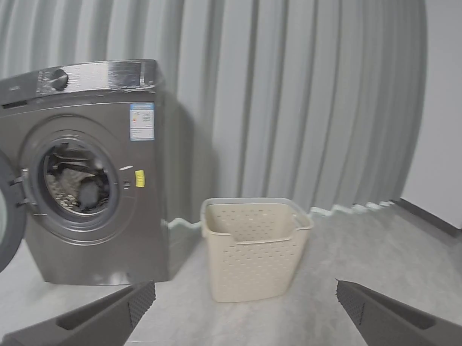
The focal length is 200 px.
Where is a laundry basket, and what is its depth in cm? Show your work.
Position in the image: (254, 234)
Edge pixels: (255, 198), (257, 299)
Span in pixels = √((257 - 255)² + (299 - 198)²) = 101 px
Actual span ≈ 42.3 cm
Depth = focal length · actual span / span in pixels = 200 · 42.3 / 101 = 83.8 cm
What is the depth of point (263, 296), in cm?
72.4
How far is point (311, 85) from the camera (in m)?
1.120
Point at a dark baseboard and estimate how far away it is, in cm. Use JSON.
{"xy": [420, 212], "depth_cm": 150.2}
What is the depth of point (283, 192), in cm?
134.1
